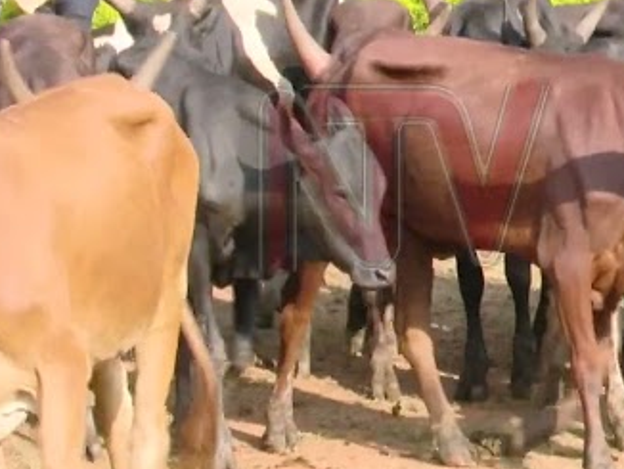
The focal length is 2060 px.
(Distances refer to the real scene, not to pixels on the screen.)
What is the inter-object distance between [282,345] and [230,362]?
865mm

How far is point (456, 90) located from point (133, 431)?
7.67ft

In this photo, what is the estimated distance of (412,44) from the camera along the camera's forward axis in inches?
337

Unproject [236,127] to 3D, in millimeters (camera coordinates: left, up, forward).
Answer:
(309, 439, 8455)

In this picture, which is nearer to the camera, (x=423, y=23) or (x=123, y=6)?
(x=123, y=6)

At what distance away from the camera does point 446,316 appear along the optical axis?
11.3 metres

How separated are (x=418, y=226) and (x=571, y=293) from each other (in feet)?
2.81

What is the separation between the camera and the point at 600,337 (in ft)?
27.2

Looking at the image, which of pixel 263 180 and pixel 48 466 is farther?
pixel 263 180

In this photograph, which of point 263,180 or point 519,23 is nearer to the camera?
point 263,180

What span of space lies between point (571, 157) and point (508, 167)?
11.0 inches

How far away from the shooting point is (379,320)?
9512 millimetres

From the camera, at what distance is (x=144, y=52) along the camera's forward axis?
28.9ft

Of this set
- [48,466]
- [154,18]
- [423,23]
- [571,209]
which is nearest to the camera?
[48,466]

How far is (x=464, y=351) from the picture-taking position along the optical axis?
10.2 metres

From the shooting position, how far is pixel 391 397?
9.59 m

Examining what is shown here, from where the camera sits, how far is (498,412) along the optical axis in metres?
9.37

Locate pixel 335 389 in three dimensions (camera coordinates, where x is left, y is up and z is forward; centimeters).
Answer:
(-11, -74, 985)

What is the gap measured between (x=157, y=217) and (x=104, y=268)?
1.57 ft

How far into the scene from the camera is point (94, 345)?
6.12 m

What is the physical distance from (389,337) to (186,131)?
1.71m

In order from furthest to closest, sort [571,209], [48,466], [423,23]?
[423,23] → [571,209] → [48,466]

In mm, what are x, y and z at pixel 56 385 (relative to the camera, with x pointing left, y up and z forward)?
(705, -417, 5742)
